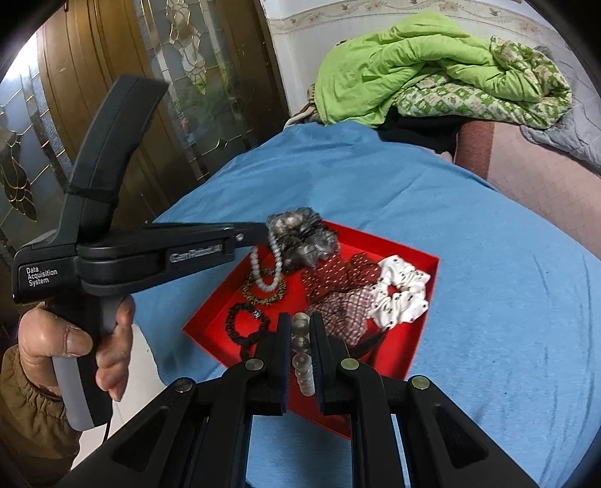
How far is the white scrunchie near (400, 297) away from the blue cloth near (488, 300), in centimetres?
The estimated distance from the blue cloth near (488, 300) to the white scrunchie near (400, 297) is 15.1 cm.
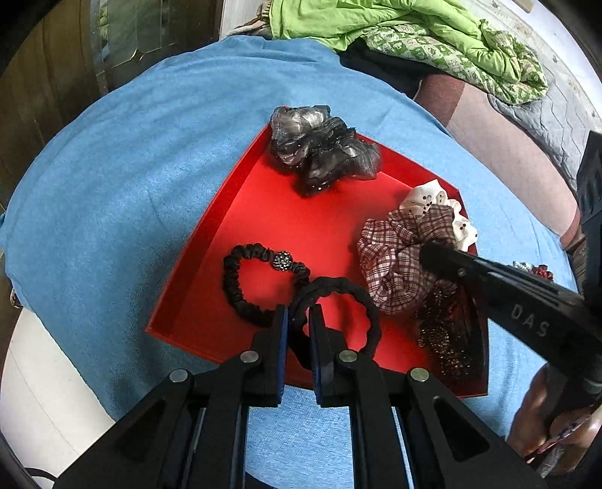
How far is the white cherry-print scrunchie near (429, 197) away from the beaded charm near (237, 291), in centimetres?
The estimated distance from the beaded charm near (237, 291) to the white cherry-print scrunchie near (429, 197) is 19.0 cm.
